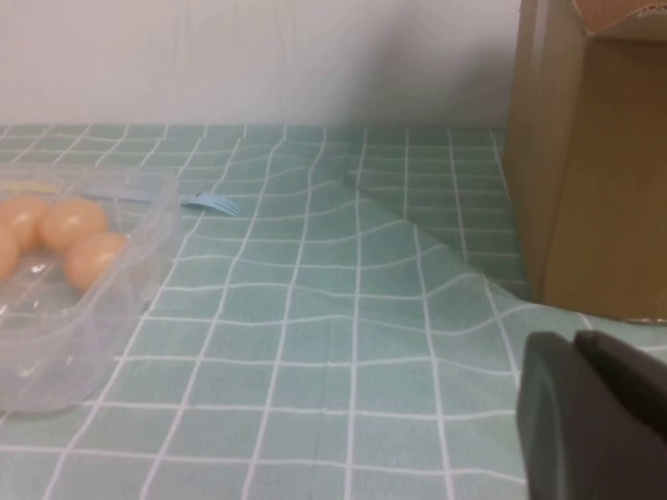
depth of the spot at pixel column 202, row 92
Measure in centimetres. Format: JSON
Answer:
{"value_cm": 73.3}
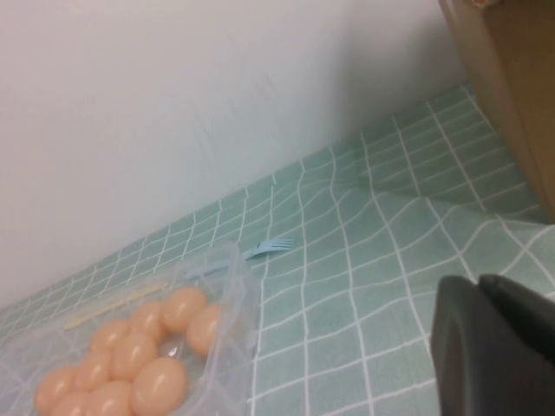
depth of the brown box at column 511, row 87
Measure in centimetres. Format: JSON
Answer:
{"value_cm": 33.9}
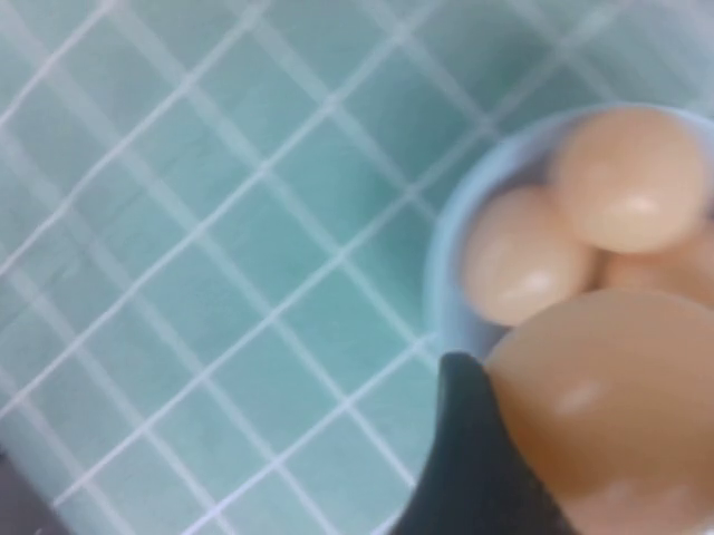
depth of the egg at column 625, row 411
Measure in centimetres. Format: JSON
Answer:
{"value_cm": 10.0}
